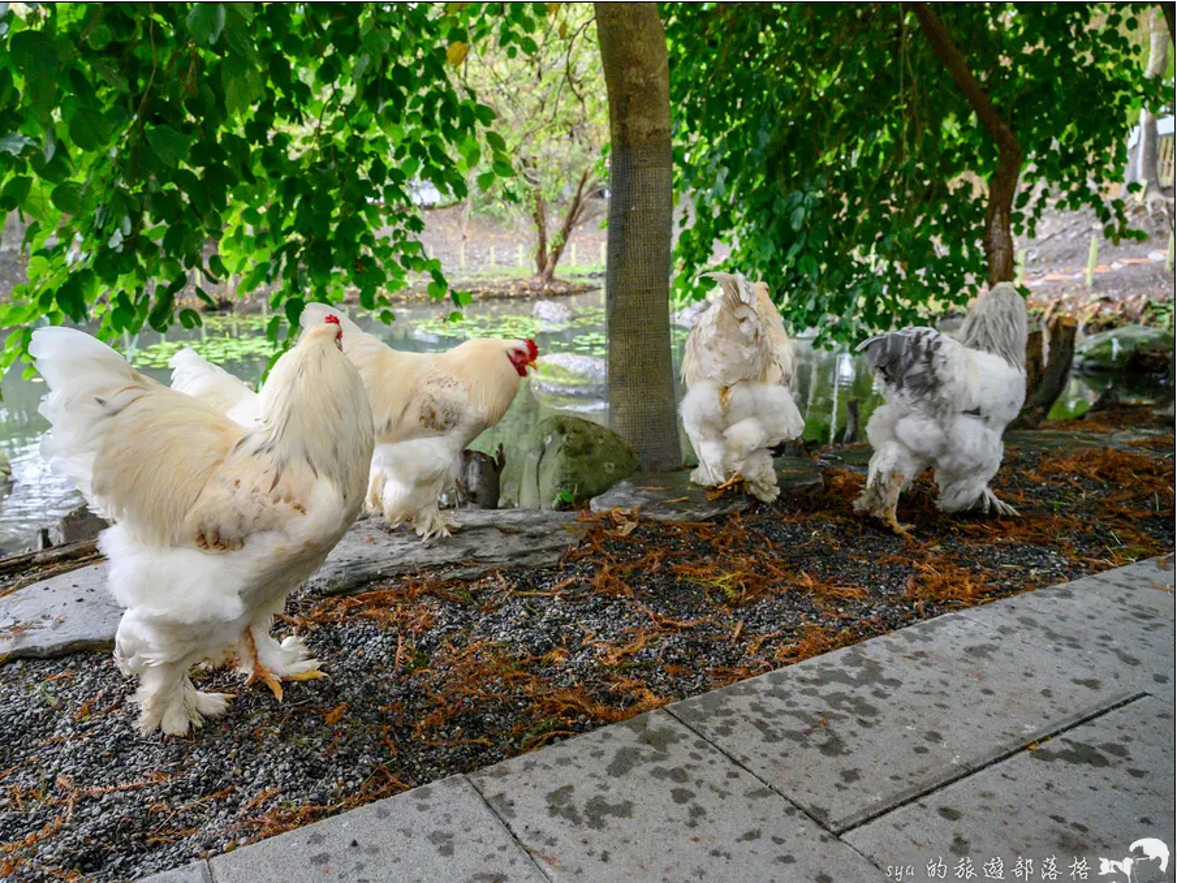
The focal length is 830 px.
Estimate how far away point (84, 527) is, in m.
4.613
